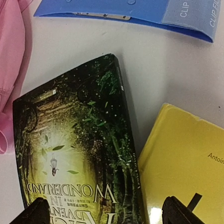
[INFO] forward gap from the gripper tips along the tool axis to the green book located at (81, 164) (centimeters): 4.9
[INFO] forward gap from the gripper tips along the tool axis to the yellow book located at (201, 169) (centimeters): 2.3
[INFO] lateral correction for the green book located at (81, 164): left
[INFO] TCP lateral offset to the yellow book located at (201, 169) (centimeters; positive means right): +6.8
